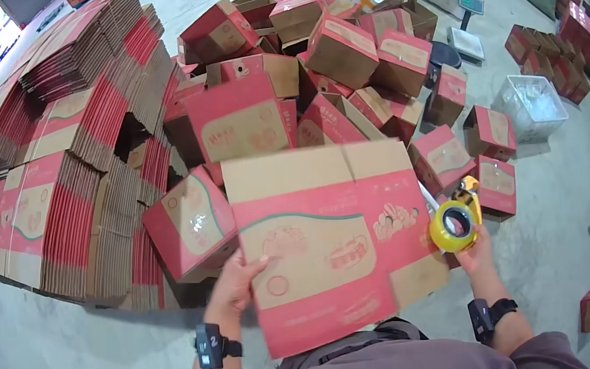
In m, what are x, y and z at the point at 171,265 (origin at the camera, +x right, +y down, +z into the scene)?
(-0.384, 0.254, 0.748)

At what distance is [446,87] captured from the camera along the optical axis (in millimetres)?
1316

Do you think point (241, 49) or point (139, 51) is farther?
point (241, 49)

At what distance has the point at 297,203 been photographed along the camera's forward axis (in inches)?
19.50

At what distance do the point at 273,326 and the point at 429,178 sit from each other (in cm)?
114.3

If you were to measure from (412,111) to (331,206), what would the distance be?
3.216ft

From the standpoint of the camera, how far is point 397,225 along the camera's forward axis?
1.762ft

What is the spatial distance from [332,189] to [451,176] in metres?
0.978

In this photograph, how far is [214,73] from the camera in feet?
3.201

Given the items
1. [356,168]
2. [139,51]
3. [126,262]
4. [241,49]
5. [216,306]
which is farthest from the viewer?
[241,49]

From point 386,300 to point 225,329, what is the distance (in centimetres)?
29.9

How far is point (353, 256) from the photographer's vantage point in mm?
476

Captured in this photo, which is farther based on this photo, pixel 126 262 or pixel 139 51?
pixel 139 51

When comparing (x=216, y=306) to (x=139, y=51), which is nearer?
(x=216, y=306)

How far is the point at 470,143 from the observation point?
4.673 ft

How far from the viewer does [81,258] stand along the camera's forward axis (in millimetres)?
543

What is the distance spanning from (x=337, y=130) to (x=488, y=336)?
0.758 metres

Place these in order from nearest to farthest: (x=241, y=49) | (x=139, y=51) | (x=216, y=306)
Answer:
(x=216, y=306) < (x=139, y=51) < (x=241, y=49)

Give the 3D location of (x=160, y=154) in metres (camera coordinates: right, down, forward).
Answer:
(-0.553, -0.123, 1.001)

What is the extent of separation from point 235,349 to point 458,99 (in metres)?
1.605

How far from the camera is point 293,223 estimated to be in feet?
1.567

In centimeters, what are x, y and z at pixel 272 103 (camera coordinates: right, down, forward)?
(-6.5, -23.7, 75.7)

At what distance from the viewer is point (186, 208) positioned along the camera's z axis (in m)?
0.796
